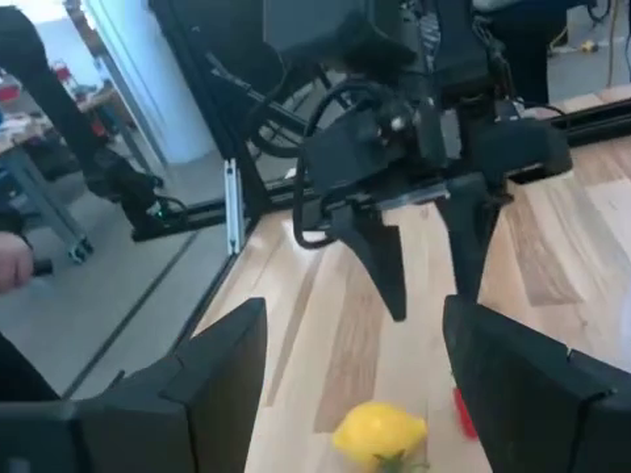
Which of these is closer to the viewer: point (257,268) or point (300,440)?
point (300,440)
what is distance between point (554,180) and point (193,88)
Report lengths in cm.
approximately 49.7 centimetres
Looking at this photo, is point (376,248) or point (193,88) farther from where the picture was taken?
point (193,88)
Depth estimate for point (554,180), please. Report lengths in cm.
approximately 51.4 centimetres
Find the depth of point (346,337). Report lengths in cm.
approximately 41.5 centimetres
